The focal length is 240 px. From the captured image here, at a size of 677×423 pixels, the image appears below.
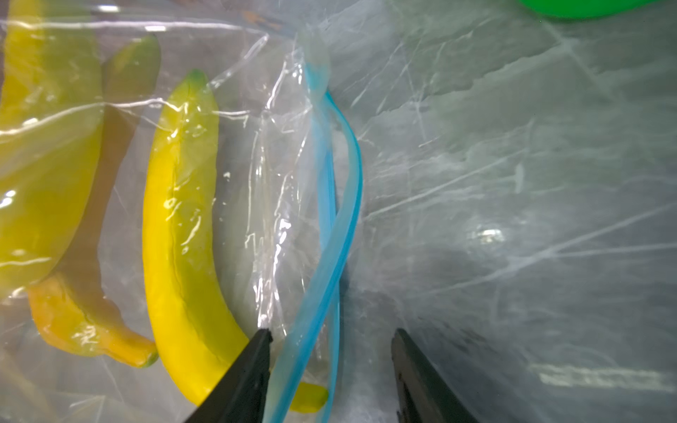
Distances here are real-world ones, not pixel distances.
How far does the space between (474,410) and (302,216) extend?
107 millimetres

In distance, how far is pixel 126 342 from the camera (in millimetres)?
148

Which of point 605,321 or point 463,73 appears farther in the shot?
point 463,73

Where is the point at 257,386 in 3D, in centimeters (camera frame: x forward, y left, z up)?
(8.0, 2.5, -5.7)

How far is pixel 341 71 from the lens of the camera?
14.5 centimetres

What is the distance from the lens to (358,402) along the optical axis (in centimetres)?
10.6

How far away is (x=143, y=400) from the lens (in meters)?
0.172

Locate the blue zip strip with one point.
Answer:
[340, 219]

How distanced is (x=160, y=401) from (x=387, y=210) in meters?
0.198

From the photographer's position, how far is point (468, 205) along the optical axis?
100 mm

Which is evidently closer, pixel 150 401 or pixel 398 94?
pixel 398 94

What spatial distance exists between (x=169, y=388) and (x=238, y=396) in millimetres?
146

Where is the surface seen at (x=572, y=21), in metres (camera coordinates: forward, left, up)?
(0.095, -0.097, 0.070)

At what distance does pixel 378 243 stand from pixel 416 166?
3.9 cm

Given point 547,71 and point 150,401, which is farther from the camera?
point 150,401

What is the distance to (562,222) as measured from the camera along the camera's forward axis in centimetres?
8.5

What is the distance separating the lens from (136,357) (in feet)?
0.477

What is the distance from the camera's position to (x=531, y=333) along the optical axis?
0.084 m
